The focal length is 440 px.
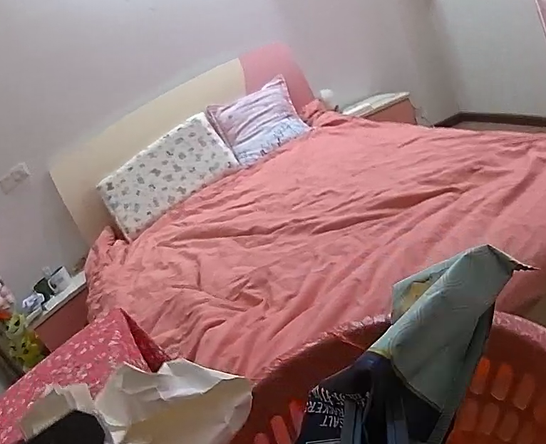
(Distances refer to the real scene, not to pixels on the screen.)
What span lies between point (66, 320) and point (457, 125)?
273.3 cm

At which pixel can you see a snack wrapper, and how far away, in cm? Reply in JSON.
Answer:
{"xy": [447, 326], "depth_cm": 11.3}

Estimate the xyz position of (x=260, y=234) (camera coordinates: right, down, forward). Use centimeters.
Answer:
(-3.8, 3.6, 133.0)

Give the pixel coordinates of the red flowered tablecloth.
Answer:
(41, 383)

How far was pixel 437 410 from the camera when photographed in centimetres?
10.2

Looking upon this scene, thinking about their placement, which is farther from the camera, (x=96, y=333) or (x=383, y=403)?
(x=96, y=333)

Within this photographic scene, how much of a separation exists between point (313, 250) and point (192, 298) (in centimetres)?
32.0

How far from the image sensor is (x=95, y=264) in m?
1.895

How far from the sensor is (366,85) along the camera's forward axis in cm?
267.9

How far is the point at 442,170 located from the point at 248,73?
1547 millimetres

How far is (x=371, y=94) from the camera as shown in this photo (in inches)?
106.19

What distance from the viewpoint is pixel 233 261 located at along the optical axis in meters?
1.207

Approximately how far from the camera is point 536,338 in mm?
202

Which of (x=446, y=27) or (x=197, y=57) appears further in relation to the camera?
(x=446, y=27)

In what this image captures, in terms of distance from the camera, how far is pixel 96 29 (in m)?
2.111

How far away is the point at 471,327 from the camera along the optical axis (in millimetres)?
115

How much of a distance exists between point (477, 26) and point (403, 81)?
2.052 ft

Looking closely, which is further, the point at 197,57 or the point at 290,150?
the point at 197,57

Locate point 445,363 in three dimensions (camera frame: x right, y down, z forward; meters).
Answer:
(0.046, 0.038, 0.108)
